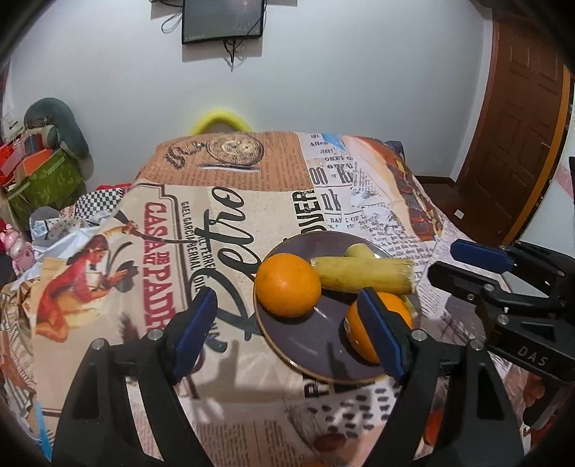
1. Is the camera more than 400 cm away from the spot at pixel column 448, row 148? Return a boolean.
False
2. Is the camera more than 10 cm away from the spot at pixel column 300, row 289? Return a boolean.
True
3. Is the camera more than 25 cm away from the spot at pixel column 375, row 296? Return a boolean.
False
